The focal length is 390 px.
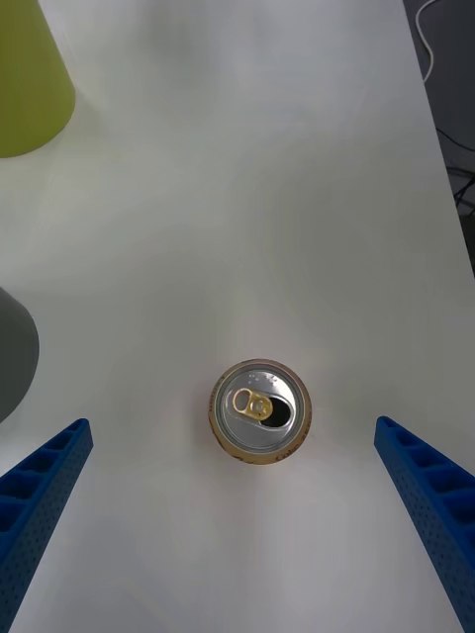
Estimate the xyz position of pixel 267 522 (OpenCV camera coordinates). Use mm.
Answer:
(26, 170, 322)

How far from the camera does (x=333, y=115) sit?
465mm

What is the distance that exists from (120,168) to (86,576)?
41.7cm

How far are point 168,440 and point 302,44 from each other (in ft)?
1.706

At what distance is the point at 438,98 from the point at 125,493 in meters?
1.826

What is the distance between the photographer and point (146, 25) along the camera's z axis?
21.35 inches

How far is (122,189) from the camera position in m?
0.450

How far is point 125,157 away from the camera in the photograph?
465 millimetres

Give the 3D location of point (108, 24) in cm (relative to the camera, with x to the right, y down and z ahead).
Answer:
(-18.2, -42.0, 54.9)

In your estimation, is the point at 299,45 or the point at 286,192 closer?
the point at 286,192

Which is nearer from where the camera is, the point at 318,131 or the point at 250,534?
the point at 250,534

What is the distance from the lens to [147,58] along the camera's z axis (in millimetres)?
520

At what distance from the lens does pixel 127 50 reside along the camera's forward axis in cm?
52.8

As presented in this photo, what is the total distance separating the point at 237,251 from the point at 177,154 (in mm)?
152

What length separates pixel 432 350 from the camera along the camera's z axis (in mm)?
362

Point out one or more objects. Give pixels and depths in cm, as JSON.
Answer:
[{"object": "can", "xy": [261, 411], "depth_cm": 23.3}]

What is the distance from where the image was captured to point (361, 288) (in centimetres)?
38.7

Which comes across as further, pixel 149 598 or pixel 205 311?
pixel 205 311
